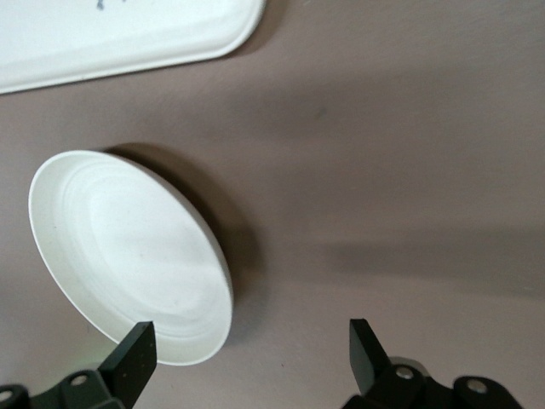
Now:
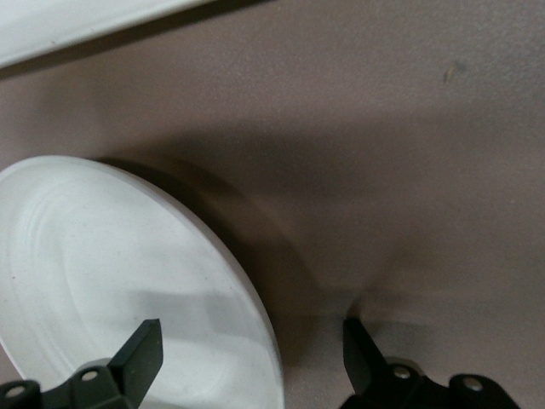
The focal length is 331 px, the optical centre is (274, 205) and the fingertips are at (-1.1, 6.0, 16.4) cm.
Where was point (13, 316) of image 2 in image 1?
[56, 253]
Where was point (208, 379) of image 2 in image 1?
[191, 295]
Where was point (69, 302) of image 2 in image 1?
[94, 244]
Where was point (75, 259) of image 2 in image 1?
[98, 215]
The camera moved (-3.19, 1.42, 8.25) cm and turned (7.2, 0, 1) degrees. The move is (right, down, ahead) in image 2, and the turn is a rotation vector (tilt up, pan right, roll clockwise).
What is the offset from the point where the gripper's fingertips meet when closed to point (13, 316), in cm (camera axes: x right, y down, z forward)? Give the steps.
In image 1: (56, 253)
Lens distortion: small
Corrected for the turn = (56, 253) rotated by (-7.2, 0, -1) degrees = (51, 300)
Shift in x = 51 − 13 = 38 px
Pixels from centre = 51 − 274 = -223 px
Depth = (focal length × move right − pixels from centre × move ahead) / shift = (331 × (-3.19) − (-223) × 8.25) / 38 = (-1055.89 − (-1839.75)) / 38 = 783.86 / 38 = 20.6 cm
Right of the camera ≈ -16.5 cm
Down from the camera ≈ 6.9 cm
Offset = (right, down, depth) − fingertips = (-16.5, 6.9, 20.6) − (-1.1, 6.0, 16.4) = (-15.4, 0.9, 4.2) cm
Would the fingertips close on that exact spot? no
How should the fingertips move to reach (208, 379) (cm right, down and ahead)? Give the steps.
In image 1: (191, 295)
Lens distortion: small
Corrected for the turn = (191, 295) rotated by (-7.2, 0, -1) degrees = (189, 343)
Shift in y = 343 − 379 = -36 px
Pixels from centre = 343 − 205 = 138 px
Depth = (focal length × move down − pixels from centre × move ahead) / shift = (331 × 1.42 − 138 × 8.25) / (-36) = (470.02 − 1138.5) / (-36) = -668.48 / (-36) = 18.6 cm
Right of the camera ≈ -3.8 cm
Down from the camera ≈ 9.9 cm
Offset = (right, down, depth) − fingertips = (-3.8, 9.9, 18.6) − (-1.1, 6.0, 16.4) = (-2.7, 3.9, 2.2) cm
Would the fingertips close on that exact spot? no
